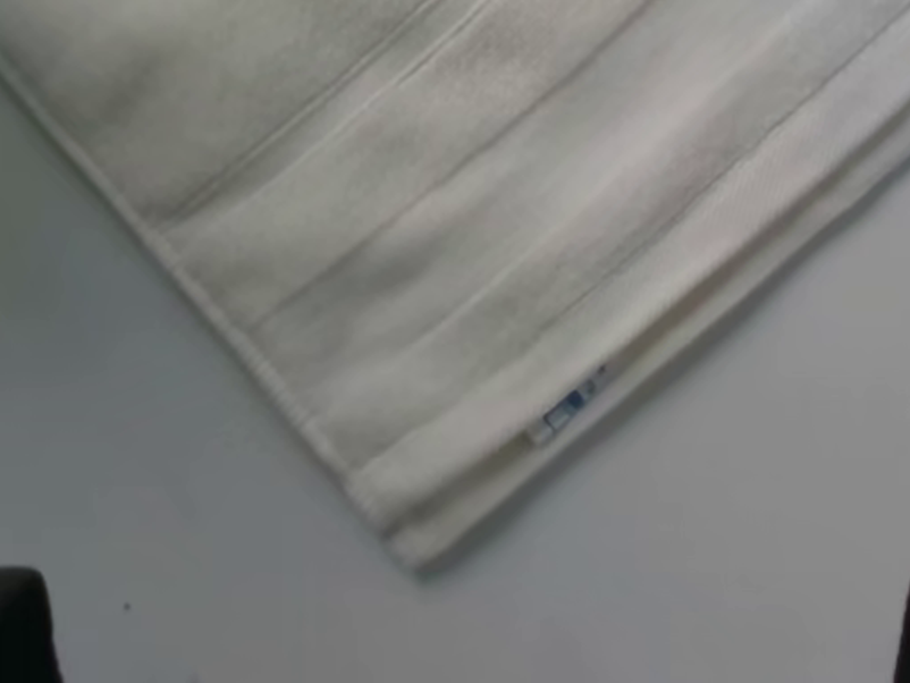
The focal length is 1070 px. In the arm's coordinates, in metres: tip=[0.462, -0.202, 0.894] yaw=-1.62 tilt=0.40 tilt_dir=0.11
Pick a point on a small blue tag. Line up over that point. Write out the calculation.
Small blue tag: pixel (565, 412)
Spot straight below the gripper: (497, 442)
Gap right in the picture ~ 0.018 m
Gap up in the picture ~ 0.008 m
Picture right, in the arm's axes = (cos(yaw), sin(yaw)) = (cos(-1.62), sin(-1.62)) = (-0.049, -0.999)
Picture up, in the arm's axes = (-sin(yaw), cos(yaw)) = (0.999, -0.049)
Move = gap right * picture right + gap up * picture up = 0.018 * (-0.049, -0.999) + 0.008 * (0.999, -0.049) = (0.007, -0.018) m
New position = tip + move = (0.462, -0.202) + (0.007, -0.018) = (0.469, -0.220) m
Distance to move = sqrt(0.007**2 + (-0.018)**2) = 0.019 m
Lined up to begin with (within 0.02 m)? 0.019 < 0.02, so yes
